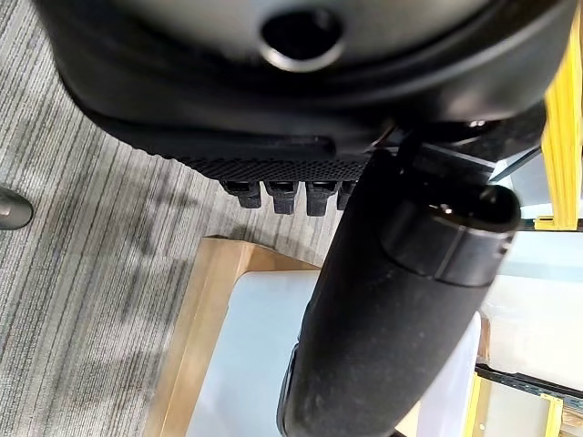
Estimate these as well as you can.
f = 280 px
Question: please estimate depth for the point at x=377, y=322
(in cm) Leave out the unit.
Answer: 7.4

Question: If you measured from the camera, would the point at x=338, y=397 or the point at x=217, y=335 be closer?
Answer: point at x=338, y=397

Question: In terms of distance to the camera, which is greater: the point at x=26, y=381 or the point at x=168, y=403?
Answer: point at x=168, y=403

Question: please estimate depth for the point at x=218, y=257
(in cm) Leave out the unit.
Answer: 53.7

